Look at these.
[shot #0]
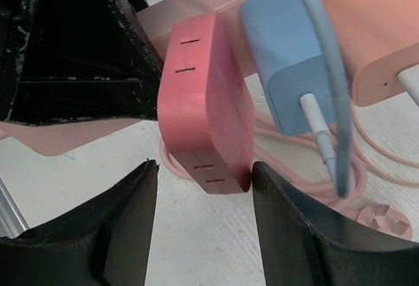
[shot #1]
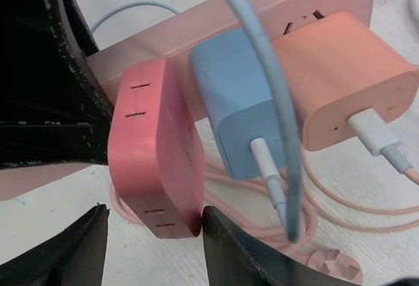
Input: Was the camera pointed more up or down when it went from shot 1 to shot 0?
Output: down
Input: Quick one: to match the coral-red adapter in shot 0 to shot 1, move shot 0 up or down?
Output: down
